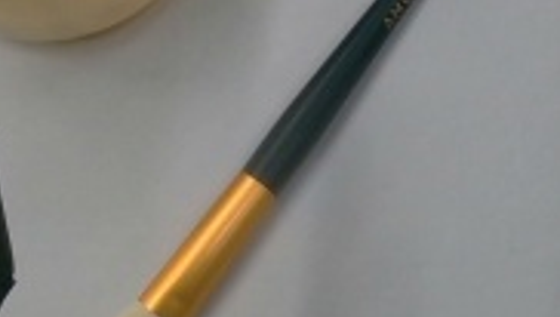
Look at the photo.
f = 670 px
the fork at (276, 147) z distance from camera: not visible
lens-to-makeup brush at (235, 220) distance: 18 centimeters
